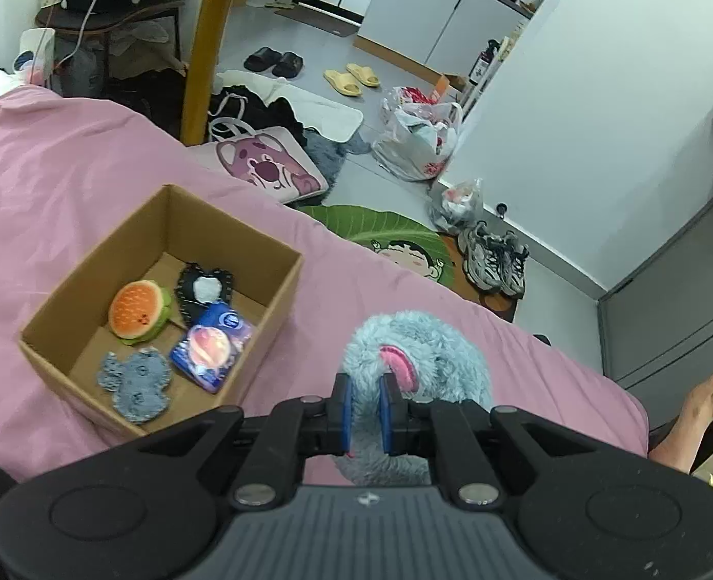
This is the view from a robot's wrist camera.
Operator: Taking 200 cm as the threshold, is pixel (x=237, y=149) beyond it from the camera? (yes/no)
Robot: no
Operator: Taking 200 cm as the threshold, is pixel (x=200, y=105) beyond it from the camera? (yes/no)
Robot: no
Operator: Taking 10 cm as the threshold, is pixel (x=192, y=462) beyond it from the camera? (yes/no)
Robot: no
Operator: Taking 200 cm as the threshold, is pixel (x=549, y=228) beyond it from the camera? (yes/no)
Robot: no
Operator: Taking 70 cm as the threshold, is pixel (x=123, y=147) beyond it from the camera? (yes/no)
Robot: no
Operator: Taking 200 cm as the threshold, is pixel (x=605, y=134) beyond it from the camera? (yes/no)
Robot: no
